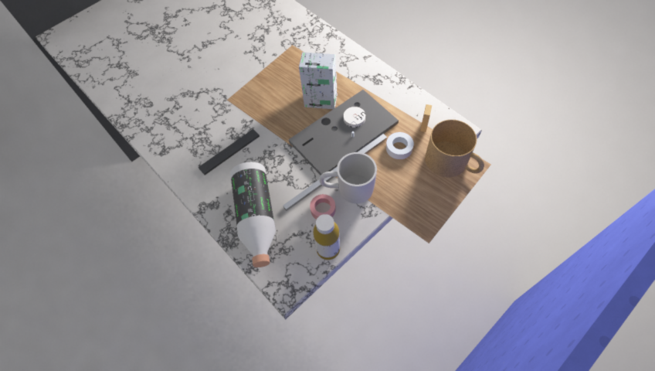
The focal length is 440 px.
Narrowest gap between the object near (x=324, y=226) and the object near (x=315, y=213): 35 mm
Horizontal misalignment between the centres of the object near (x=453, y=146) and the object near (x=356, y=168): 199 mm
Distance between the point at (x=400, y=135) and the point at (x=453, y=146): 112 mm
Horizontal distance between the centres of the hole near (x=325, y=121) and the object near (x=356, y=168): 174 mm
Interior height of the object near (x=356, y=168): 74 mm
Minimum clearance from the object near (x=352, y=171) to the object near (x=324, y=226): 80 mm
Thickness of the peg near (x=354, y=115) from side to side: 47 mm
